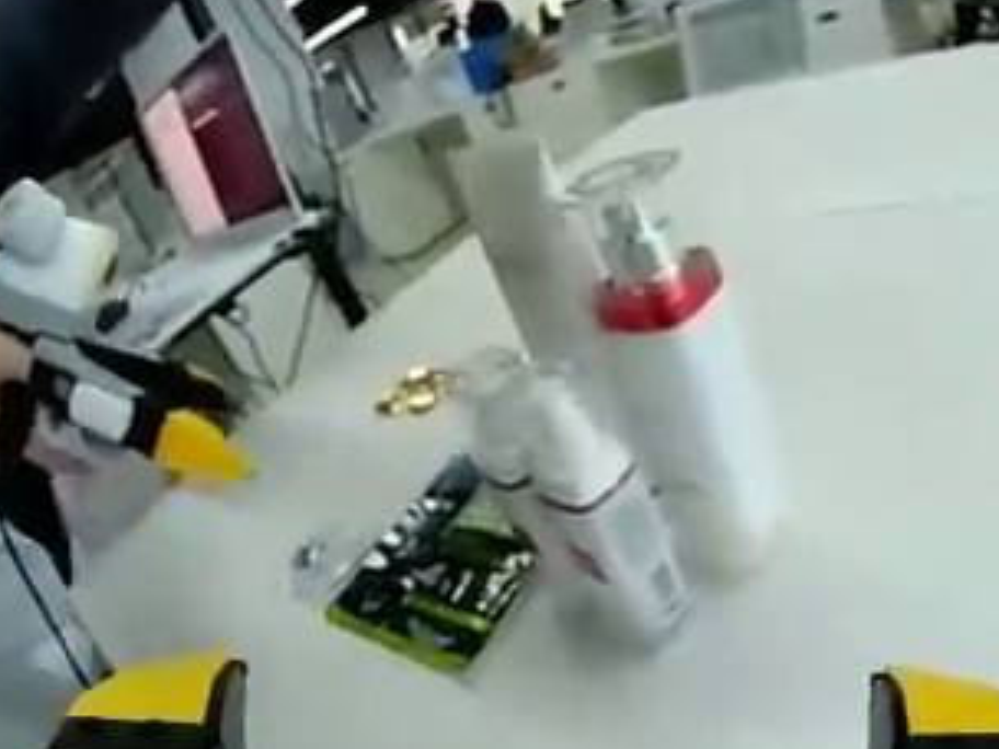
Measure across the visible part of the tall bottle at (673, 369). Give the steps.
Actual size ≈ 4.7 cm
Edge pixels: (613, 388), (745, 347)
Size in the image = sqrt((745 - 613)^2 + (388 - 347)^2) = 138 px
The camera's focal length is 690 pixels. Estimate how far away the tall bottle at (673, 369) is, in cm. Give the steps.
Depth = focal length * actual size / size in the image = 690 * 4.7 / 138 = 23.5 cm
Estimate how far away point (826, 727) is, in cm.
18.7
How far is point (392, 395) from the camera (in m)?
0.561
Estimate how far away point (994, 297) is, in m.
0.336
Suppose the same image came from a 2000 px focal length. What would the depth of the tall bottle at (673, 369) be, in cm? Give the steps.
Depth = focal length * actual size / size in the image = 2000 * 4.7 / 138 = 68.1 cm
